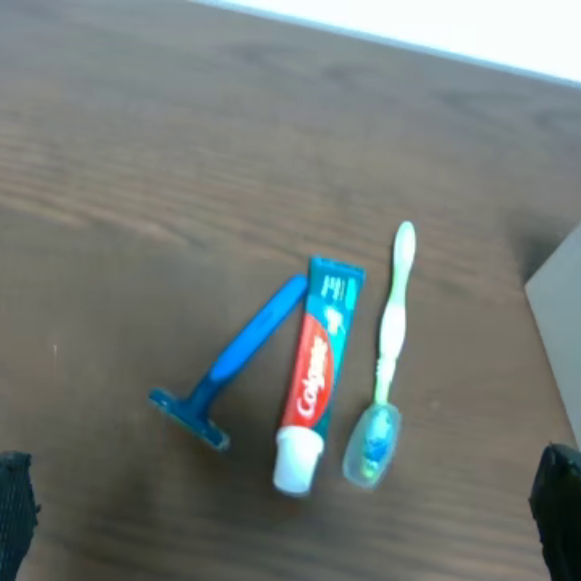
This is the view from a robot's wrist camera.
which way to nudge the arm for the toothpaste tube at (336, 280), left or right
Should be right.
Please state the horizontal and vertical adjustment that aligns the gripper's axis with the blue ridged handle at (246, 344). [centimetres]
Shift 1.3 centimetres to the left and 6.8 centimetres down.
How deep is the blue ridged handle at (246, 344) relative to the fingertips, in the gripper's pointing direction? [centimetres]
I'd say 15.4 centimetres.
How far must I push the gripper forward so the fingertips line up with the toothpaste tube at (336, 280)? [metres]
About 0.210 metres, forward only.
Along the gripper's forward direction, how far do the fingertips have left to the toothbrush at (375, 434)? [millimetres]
Close to 115 millimetres.
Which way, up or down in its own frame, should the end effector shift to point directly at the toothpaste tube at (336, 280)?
In gripper coordinates, pointing straight at the toothpaste tube at (336, 280) requires the gripper to move down.
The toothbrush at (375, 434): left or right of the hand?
From what I can see, right.
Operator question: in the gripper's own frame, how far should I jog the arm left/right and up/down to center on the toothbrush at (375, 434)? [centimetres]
Aligning the claw with the toothbrush at (375, 434) in the tool frame takes 4.7 centimetres to the right and 9.2 centimetres down.
